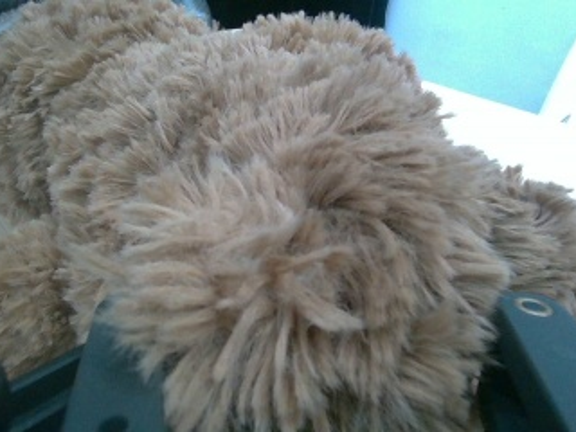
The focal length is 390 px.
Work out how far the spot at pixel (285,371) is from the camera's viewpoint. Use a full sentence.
Relative to the camera, the spot at pixel (285,371) sits at a depth of 2.4 inches.
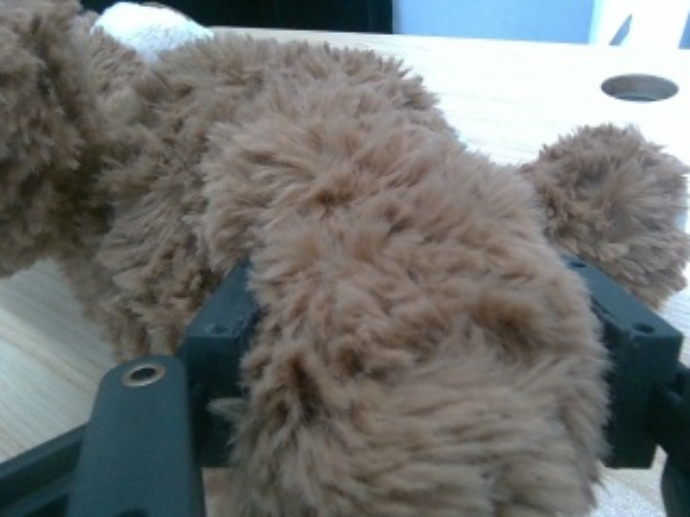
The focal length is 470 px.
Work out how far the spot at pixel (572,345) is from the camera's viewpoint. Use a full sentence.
Relative to the camera, the spot at pixel (572,345) sits at a depth of 2.7 inches.
